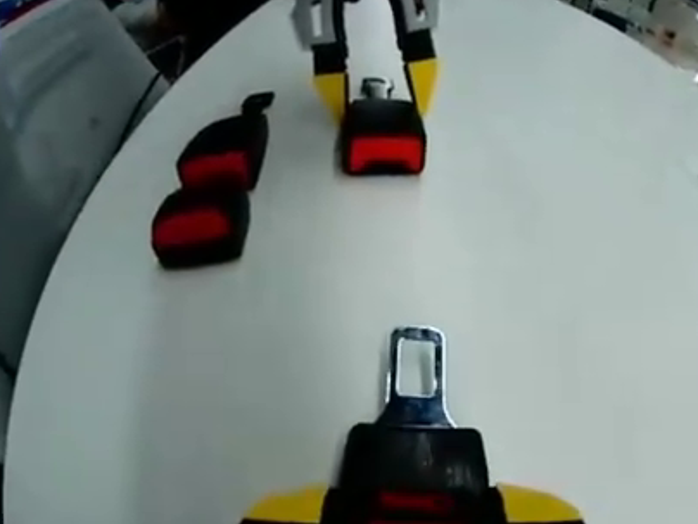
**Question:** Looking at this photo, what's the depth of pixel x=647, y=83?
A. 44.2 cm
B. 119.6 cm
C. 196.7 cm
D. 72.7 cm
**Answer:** A.

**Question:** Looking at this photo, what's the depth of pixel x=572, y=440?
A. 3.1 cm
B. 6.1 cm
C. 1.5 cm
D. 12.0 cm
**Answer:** D.

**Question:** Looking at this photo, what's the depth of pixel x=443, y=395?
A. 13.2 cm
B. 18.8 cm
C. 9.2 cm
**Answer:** A.

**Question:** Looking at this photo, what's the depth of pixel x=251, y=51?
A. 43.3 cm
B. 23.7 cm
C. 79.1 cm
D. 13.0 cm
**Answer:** A.

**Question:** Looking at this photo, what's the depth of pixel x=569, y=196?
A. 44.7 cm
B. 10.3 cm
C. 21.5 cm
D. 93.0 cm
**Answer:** C.

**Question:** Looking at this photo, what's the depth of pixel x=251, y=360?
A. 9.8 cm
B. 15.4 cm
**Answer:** B.

